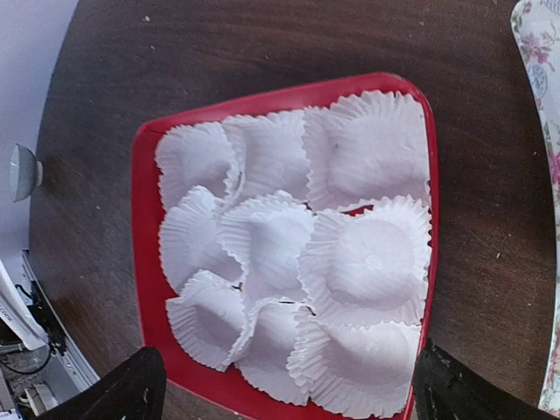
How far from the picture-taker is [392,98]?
0.125 metres

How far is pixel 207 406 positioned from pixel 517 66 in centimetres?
37.0

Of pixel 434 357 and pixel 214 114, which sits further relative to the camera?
pixel 214 114

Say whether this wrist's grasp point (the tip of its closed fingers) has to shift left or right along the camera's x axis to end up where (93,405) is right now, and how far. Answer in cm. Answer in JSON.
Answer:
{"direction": "left", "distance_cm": 5.1}

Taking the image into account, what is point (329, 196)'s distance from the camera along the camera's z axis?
0.522ft

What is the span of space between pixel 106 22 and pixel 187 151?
0.335m

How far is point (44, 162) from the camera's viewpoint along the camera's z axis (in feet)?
1.445

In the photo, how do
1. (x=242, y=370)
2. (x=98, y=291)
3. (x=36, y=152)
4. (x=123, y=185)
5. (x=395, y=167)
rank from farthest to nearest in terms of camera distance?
(x=36, y=152) → (x=98, y=291) → (x=123, y=185) → (x=242, y=370) → (x=395, y=167)

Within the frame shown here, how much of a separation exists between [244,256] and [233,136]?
7.4 cm

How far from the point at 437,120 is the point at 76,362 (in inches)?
25.09

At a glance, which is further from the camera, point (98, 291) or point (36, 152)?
point (36, 152)

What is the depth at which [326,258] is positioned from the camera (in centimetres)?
16.4

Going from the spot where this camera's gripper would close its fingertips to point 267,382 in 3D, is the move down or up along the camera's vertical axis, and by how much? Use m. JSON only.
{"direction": "down", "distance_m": 0.060}

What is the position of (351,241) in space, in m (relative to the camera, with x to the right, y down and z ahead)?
(0.036, 0.018, 0.157)

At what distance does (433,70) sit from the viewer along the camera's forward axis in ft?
0.486

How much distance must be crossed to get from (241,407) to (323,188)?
14.2 centimetres

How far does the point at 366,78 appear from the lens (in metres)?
0.114

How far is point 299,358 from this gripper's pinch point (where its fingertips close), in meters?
0.080

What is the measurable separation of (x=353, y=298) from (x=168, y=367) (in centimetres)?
14.5

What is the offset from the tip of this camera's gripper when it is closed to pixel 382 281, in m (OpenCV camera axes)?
(0.051, -0.015, 0.059)

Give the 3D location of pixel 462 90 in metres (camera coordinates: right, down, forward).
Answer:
(0.103, -0.068, 0.141)

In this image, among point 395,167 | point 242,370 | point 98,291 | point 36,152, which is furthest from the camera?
point 36,152

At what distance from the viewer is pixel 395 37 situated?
157 millimetres

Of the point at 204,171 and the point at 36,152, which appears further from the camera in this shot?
the point at 36,152

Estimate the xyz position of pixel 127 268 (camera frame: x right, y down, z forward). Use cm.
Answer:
(-17.1, 6.6, 28.9)

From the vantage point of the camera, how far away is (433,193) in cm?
10.7

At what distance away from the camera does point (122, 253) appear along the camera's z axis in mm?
292
